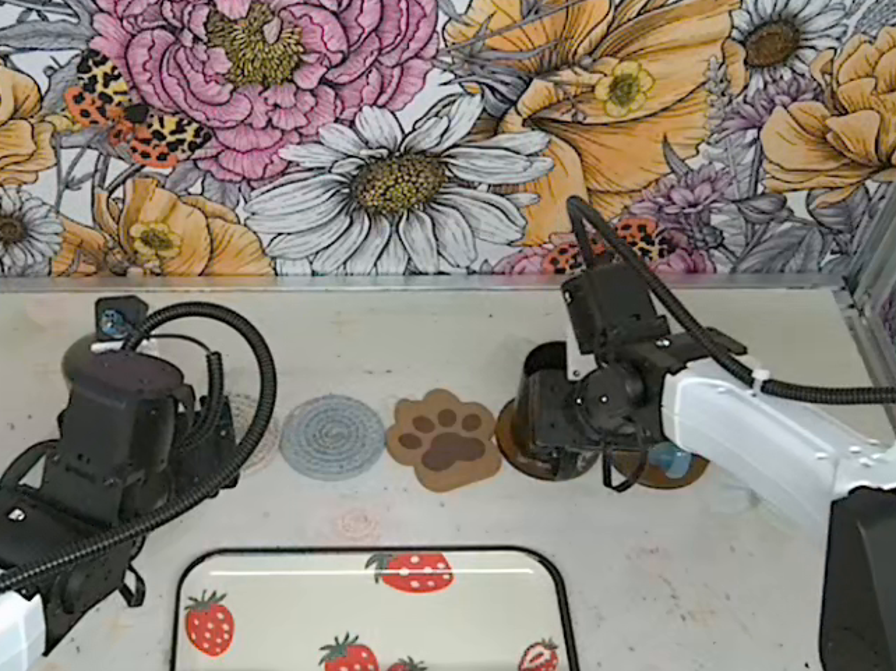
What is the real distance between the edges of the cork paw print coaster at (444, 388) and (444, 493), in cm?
12.0
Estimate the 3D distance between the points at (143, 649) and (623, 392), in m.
0.480
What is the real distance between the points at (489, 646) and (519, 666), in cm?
3.1
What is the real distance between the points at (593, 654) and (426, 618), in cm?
15.1
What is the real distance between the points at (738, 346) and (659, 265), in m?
0.591
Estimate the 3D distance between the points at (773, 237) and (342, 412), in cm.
56.8
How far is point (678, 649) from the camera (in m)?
0.954
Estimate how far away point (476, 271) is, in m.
1.292
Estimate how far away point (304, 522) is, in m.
1.044
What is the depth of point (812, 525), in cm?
59.6
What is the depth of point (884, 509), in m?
0.537
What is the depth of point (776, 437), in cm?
62.7
